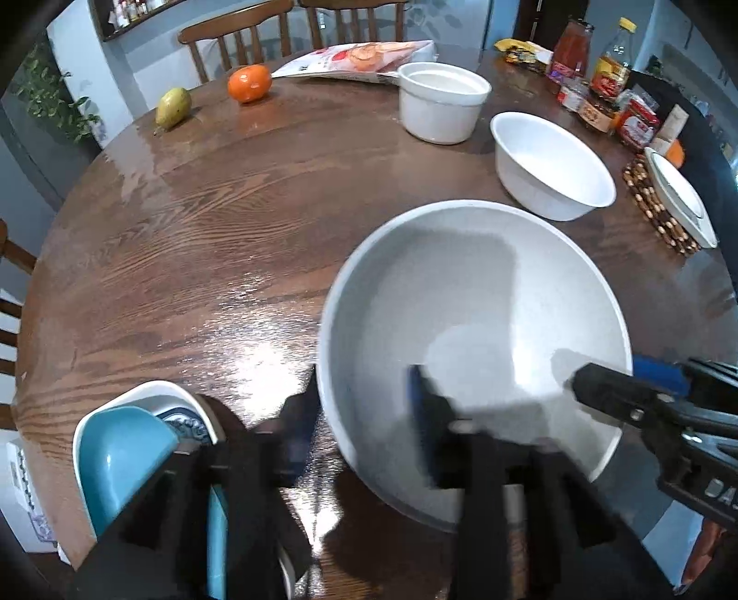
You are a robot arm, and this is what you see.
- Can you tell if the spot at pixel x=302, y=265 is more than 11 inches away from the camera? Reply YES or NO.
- NO
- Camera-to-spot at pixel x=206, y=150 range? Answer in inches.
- Maybe 9.6 inches.
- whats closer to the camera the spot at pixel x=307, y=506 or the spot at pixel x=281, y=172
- the spot at pixel x=307, y=506
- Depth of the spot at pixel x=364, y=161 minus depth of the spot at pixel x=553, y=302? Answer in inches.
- 3.5 inches, approximately.
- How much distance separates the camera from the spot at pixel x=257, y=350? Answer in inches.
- Somewhere near 6.1 inches.
